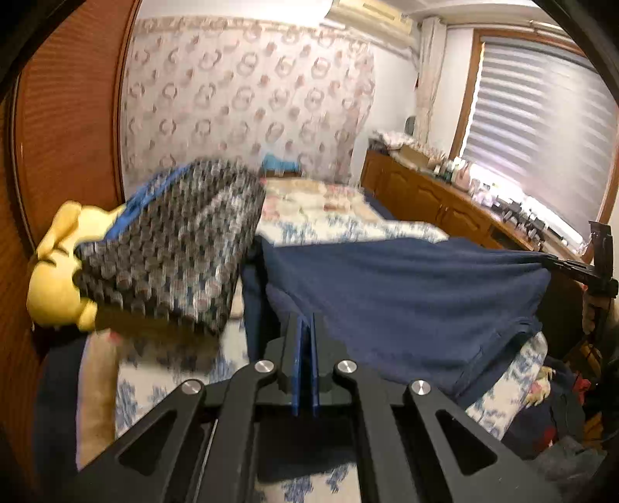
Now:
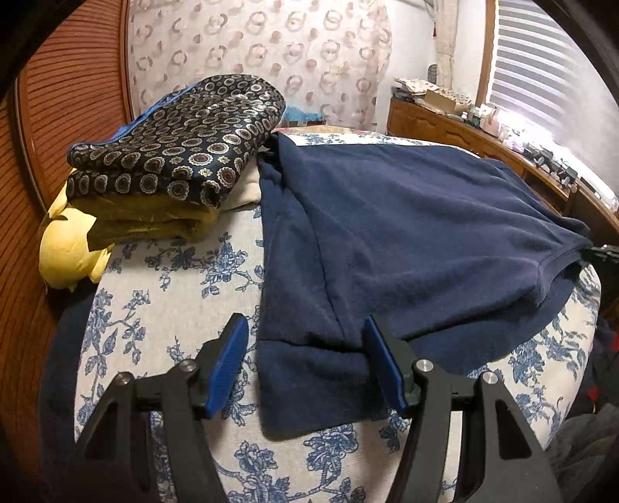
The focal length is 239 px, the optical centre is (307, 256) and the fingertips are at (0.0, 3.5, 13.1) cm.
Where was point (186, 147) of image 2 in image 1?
[187, 284]
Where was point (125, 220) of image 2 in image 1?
[136, 325]
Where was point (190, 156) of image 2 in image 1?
[193, 299]
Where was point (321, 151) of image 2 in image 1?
[296, 254]
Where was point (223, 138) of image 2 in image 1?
[215, 276]
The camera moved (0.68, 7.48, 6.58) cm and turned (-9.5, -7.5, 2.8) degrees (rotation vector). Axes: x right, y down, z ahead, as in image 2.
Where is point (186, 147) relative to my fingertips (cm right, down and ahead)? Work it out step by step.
Match in image 1: (187, 284)
Lens distortion: too large to triangulate
Estimated depth ≈ 14.3 cm
Right of the camera ≈ -8.8 cm
Down from the camera ≈ -7.9 cm
From the fingertips = (right, down, depth) - fingertips = (-8.8, -7.9, 14.3) - (0.0, 3.5, 13.1) = (-8.8, -11.4, 1.2) cm
If I closed now, would that point be between the fingertips? no
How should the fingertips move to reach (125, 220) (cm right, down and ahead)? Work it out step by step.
Match in image 1: (136, 325)
Lens distortion: too large to triangulate
Estimated depth ≈ 15.4 cm
Right of the camera ≈ -15.1 cm
Down from the camera ≈ -3.0 cm
From the fingertips = (right, down, depth) - fingertips = (-15.1, -3.0, 15.4) - (0.0, 3.5, 13.1) = (-15.1, -6.5, 2.3) cm
If I closed now, would that point be between the fingertips? no
